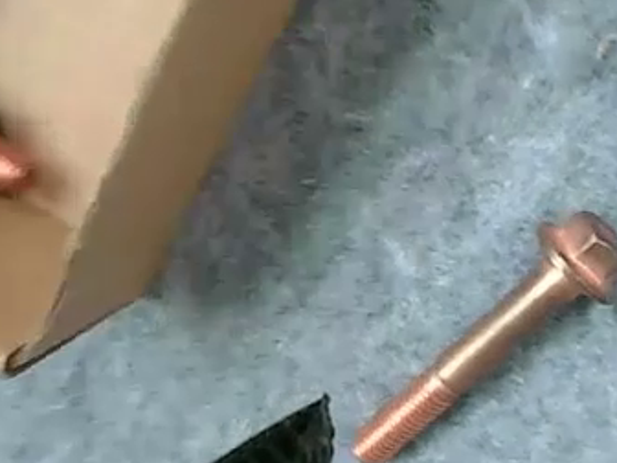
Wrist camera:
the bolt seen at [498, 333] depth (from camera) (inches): 6.6
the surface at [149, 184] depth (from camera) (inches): 6.2
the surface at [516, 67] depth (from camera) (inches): 6.5
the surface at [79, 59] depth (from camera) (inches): 7.4
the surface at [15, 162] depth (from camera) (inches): 7.4
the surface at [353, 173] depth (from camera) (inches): 7.0
